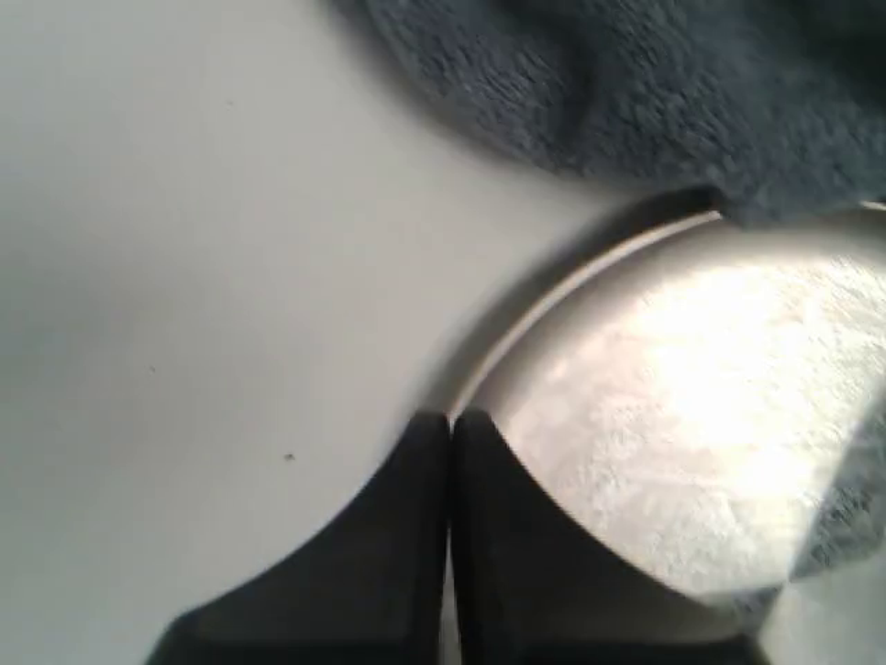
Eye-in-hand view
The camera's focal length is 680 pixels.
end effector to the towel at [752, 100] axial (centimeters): 7
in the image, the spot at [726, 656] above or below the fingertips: below
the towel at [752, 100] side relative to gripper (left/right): right
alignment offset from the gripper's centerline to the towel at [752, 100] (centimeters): 7 right; 6 up
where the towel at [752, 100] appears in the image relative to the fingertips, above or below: above
